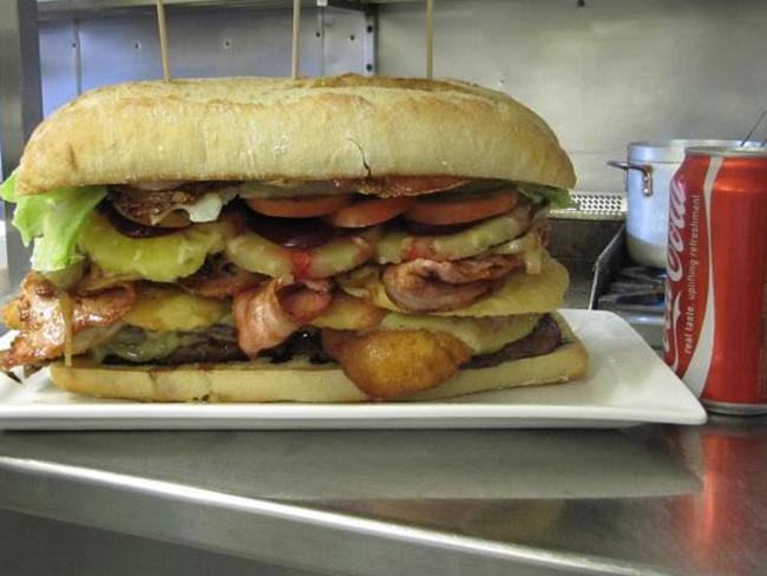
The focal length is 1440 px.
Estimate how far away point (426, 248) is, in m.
0.70
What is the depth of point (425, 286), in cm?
68.8
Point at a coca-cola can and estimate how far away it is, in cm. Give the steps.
Pixel: (718, 277)
Opposite edges: (718, 148), (720, 412)
Apparent size = sqrt((720 - 718)^2 + (412 - 148)^2) = 264 px
Actual size ≈ 12.5 cm
Distance from the camera = focal length * actual size / apparent size = 1440 * 12.5 / 264 = 68.2 cm
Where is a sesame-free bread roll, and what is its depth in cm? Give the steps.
Pixel: (292, 131)
Opposite edges: (32, 136), (551, 131)
Apparent size = sqrt((551 - 32)^2 + (136 - 131)^2) = 519 px
Actual size ≈ 24.6 cm
Distance from the camera = focal length * actual size / apparent size = 1440 * 24.6 / 519 = 68.3 cm
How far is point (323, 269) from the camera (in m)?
0.69
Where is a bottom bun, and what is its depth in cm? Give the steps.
Pixel: (301, 379)
Opposite edges: (56, 384), (584, 370)
Apparent size = sqrt((584 - 56)^2 + (384 - 370)^2) = 528 px
Actual size ≈ 25.8 cm
Distance from the camera = focal length * actual size / apparent size = 1440 * 25.8 / 528 = 70.4 cm
